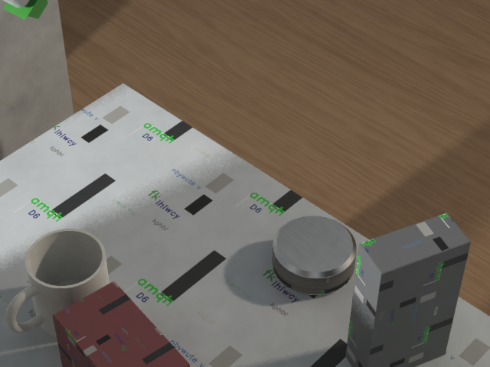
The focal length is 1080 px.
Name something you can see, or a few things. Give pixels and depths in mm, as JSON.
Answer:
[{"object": "mug", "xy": [59, 267], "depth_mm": 1077}]

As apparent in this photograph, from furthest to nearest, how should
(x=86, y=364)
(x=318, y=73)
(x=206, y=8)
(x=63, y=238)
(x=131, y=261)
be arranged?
(x=206, y=8)
(x=318, y=73)
(x=131, y=261)
(x=63, y=238)
(x=86, y=364)

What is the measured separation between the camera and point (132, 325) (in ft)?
3.148

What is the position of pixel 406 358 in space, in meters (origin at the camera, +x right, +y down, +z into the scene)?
(0.152, 0.165, 1.008)

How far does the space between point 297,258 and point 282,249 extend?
1.9cm

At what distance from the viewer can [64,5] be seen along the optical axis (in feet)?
9.348

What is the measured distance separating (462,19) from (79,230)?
1.975 meters

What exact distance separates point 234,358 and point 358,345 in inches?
4.83

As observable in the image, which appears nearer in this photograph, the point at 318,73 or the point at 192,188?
the point at 192,188

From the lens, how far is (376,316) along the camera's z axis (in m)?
0.935

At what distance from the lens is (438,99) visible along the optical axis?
101.83 inches

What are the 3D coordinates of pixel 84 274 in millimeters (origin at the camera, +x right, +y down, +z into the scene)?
(-162, 93, 1089)

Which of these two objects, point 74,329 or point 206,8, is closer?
point 74,329

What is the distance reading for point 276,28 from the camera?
278.3 cm

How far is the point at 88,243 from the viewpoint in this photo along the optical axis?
3.444 ft

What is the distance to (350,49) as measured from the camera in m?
2.723

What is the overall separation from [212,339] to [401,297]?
0.210 meters

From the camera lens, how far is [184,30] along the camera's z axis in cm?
277.6
